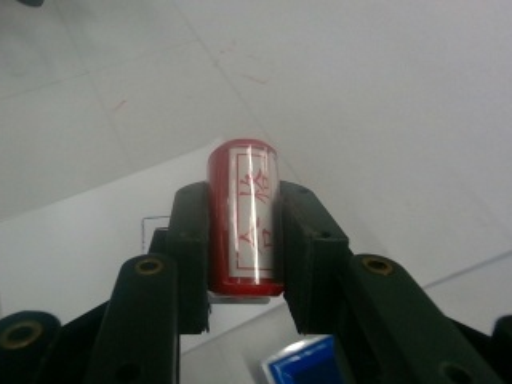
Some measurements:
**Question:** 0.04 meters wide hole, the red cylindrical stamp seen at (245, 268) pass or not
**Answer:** Yep.

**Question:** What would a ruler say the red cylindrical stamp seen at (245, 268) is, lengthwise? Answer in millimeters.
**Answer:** 41 millimeters.

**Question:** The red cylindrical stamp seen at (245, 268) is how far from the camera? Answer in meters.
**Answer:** 0.085 meters.

